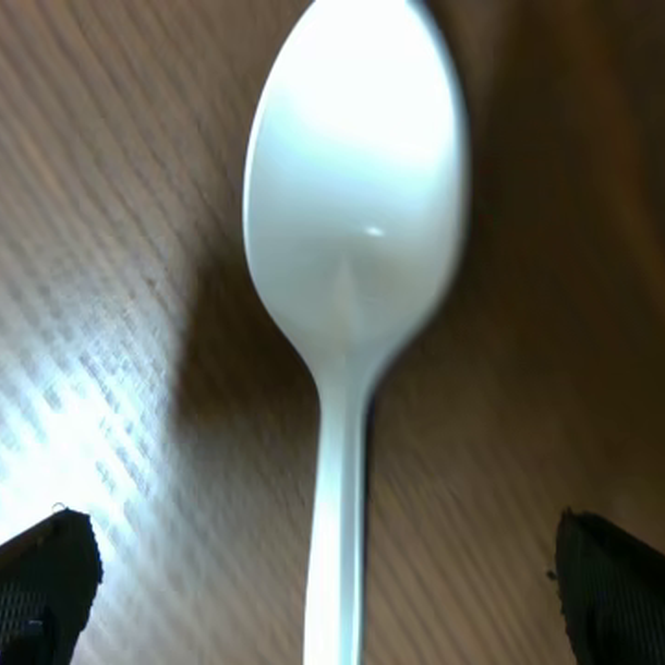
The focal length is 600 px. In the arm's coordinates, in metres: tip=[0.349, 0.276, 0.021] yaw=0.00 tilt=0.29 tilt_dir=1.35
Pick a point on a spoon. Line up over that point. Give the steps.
Spoon: pixel (355, 196)
Spot straight below the gripper: (306, 472)
Error right in the image ~ 0.009 m
Error up in the image ~ 0.056 m
Image right, in the arm's axes = (cos(yaw), sin(yaw)) = (cos(0.00), sin(0.00)) = (1.000, 0.000)
Image up, in the arm's axes = (-sin(yaw), cos(yaw)) = (0.000, 1.000)
Move = error right * image right + error up * image up = 0.009 * (1.000, 0.000) + 0.056 * (0.000, 1.000) = (0.009, 0.056) m
Target = tip + move = (0.349, 0.276) + (0.009, 0.056) = (0.358, 0.332) m
Distance to move = sqrt(0.009**2 + 0.056**2) = 0.057 m
Already lined up (within 0.02 m)? 0.057 >= 0.02, so no
